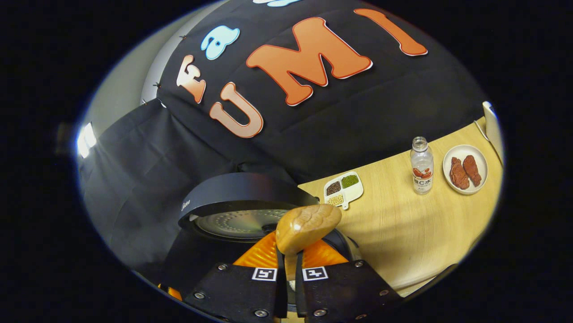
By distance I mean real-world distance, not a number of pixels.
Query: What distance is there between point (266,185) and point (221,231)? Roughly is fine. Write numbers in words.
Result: one hundred ninety-four millimetres
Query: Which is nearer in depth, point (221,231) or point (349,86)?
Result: point (221,231)
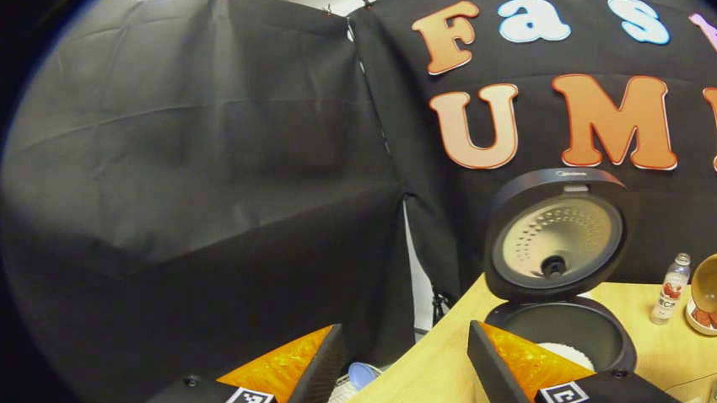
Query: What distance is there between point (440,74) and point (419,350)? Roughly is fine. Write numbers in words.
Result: one thousand eighteen millimetres
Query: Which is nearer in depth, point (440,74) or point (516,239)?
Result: point (516,239)
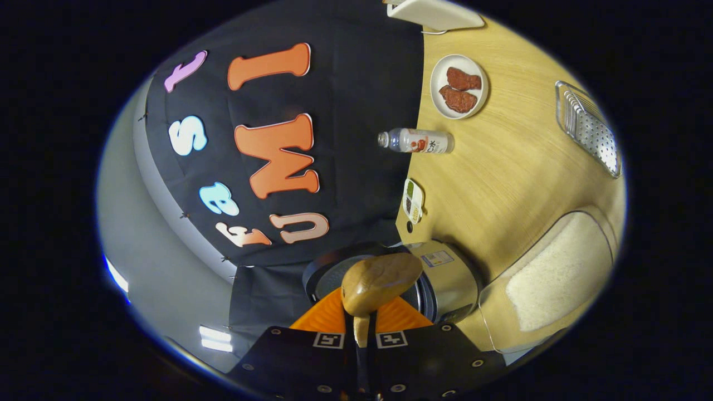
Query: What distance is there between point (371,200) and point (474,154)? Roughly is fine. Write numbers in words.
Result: six hundred nine millimetres
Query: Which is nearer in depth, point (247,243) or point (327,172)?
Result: point (327,172)
